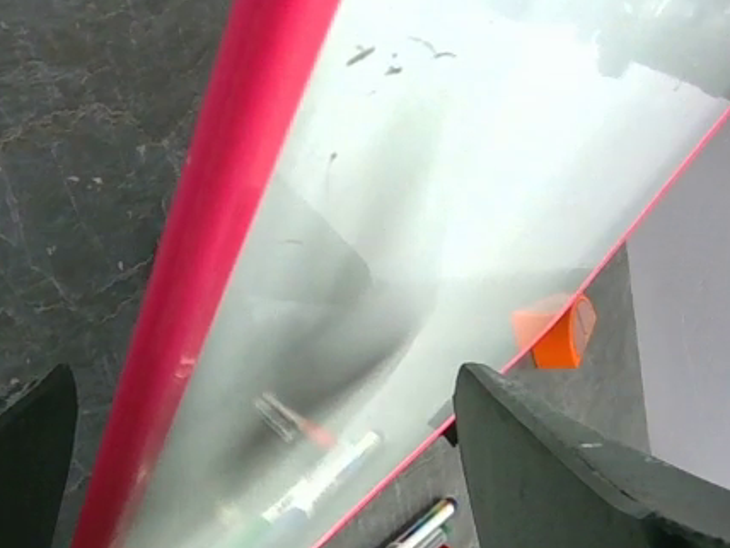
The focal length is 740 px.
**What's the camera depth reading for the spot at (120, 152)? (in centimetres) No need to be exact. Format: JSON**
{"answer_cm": 28}

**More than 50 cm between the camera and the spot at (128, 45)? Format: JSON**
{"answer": false}

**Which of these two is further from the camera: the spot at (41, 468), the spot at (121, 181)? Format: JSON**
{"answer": "spot at (121, 181)"}

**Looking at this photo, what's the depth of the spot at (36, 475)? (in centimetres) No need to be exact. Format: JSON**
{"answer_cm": 12}

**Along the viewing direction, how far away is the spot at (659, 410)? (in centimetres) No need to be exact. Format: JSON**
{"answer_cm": 86}

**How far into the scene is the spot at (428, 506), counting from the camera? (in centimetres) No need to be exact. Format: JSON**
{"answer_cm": 44}

